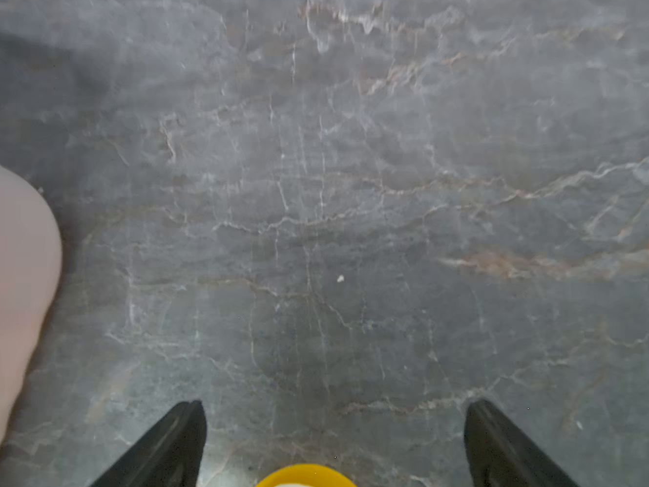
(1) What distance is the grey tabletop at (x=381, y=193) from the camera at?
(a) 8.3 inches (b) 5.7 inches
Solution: b
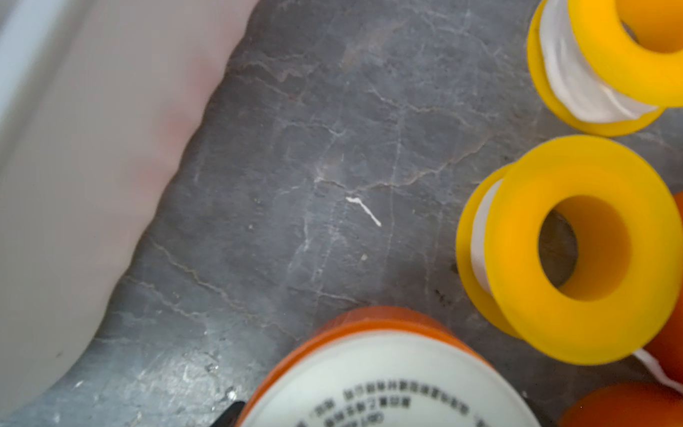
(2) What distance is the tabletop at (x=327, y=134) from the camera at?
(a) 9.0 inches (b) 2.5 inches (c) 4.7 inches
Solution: c
